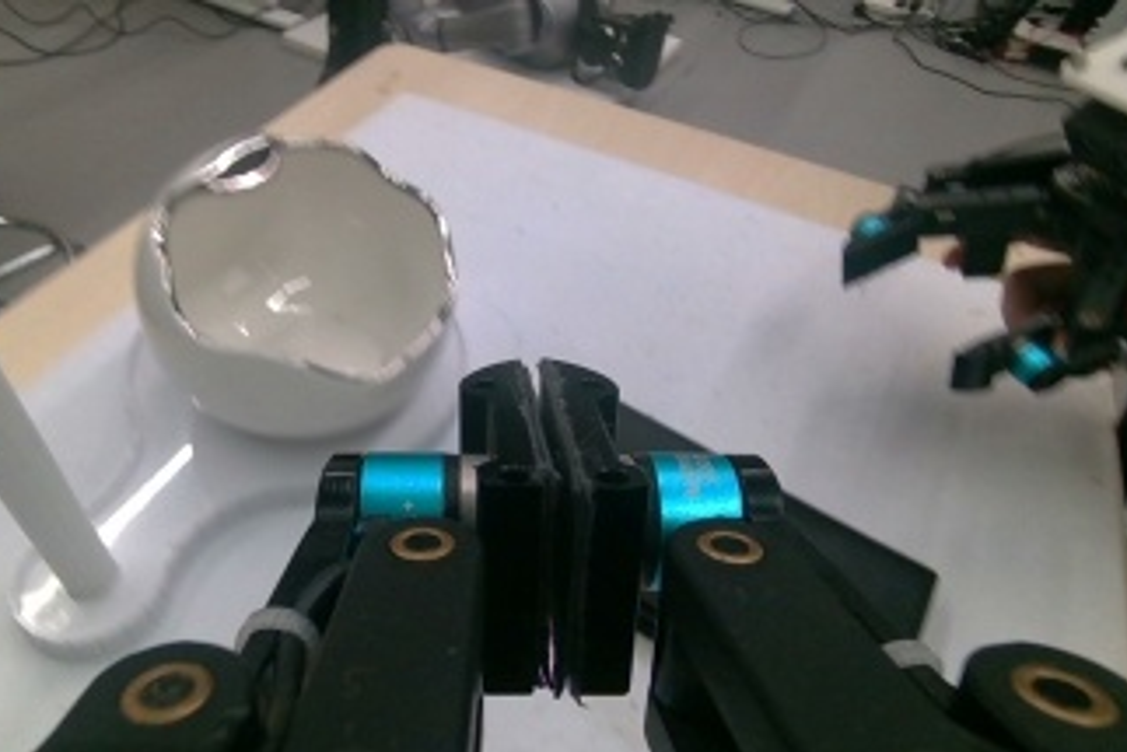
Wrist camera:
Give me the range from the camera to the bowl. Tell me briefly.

Roughly 355 mm from the viewpoint.

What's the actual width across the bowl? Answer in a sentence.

That'd be about 128 mm.

